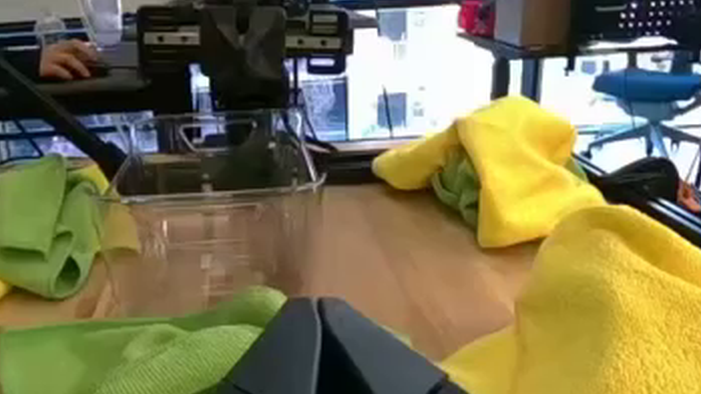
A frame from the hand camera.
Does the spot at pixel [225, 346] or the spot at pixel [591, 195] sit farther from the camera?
the spot at pixel [591, 195]

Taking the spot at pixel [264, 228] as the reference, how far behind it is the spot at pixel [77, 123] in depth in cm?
approximately 25.6 centimeters

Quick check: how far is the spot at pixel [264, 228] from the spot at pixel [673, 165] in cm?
approximately 48.8 centimeters

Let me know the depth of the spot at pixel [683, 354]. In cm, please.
approximately 31.9 centimeters

